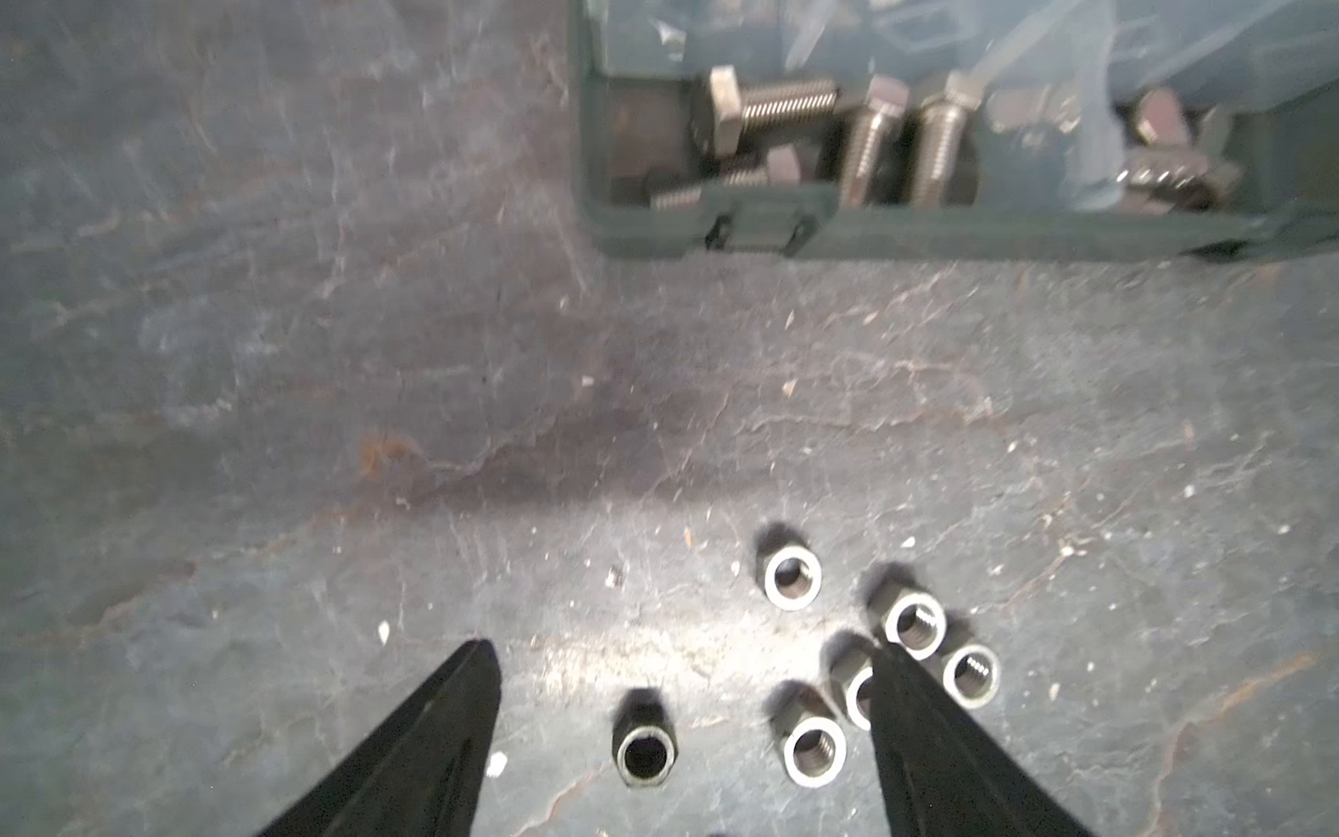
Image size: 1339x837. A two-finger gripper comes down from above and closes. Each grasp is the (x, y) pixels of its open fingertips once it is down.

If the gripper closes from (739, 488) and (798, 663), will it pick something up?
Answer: Yes

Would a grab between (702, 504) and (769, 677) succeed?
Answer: No

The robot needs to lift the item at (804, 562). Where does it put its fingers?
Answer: [[746, 617], [820, 525]]

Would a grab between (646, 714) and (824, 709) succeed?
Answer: No

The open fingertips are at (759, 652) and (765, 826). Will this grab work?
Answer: No

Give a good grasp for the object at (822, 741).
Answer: [[745, 739], [854, 725]]

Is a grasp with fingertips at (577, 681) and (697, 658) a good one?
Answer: No

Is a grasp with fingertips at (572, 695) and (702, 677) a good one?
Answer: No

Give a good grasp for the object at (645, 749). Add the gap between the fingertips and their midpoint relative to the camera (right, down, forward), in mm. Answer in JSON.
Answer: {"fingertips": [[582, 746], [702, 725]], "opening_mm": 44, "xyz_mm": [-13, 114, 171]}

